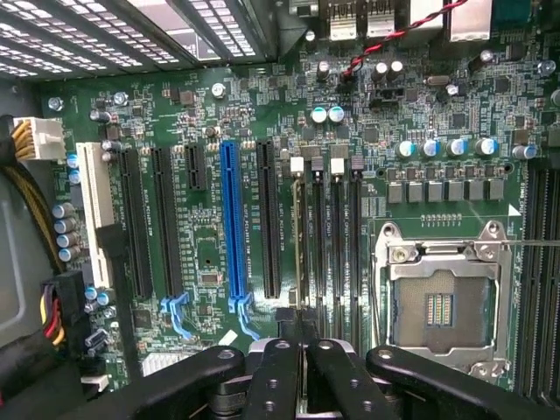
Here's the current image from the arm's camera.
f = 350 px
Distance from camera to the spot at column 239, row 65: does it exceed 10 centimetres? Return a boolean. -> true
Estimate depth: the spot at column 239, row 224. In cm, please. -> 19.8 centimetres
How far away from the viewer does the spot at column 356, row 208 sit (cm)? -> 19.6 centimetres
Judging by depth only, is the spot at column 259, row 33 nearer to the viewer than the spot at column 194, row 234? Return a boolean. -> true
